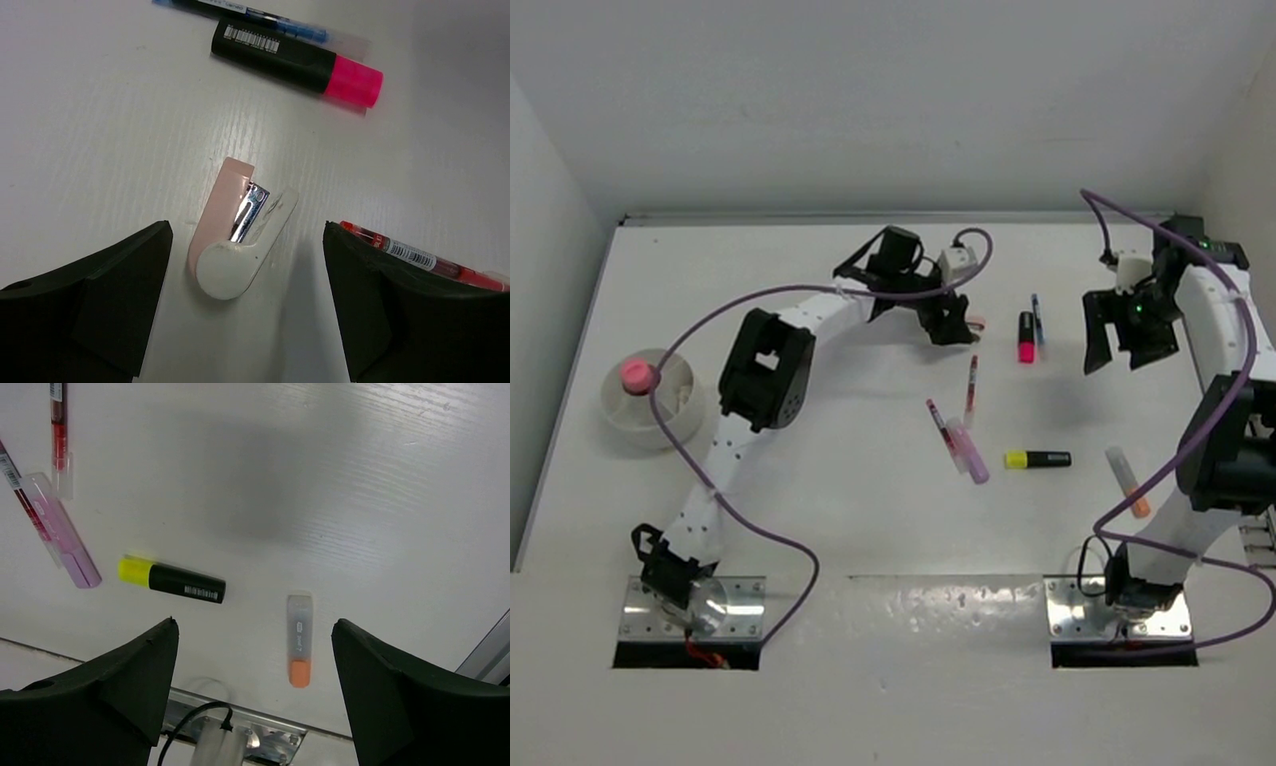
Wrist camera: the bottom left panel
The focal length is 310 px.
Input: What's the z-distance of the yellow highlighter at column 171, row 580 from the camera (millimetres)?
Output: 303 mm
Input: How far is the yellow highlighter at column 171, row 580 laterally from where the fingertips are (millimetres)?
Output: left 82 mm
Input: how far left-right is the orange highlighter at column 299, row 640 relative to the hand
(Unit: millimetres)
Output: right 43 mm
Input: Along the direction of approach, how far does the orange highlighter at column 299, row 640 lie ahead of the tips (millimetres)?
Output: 80 mm
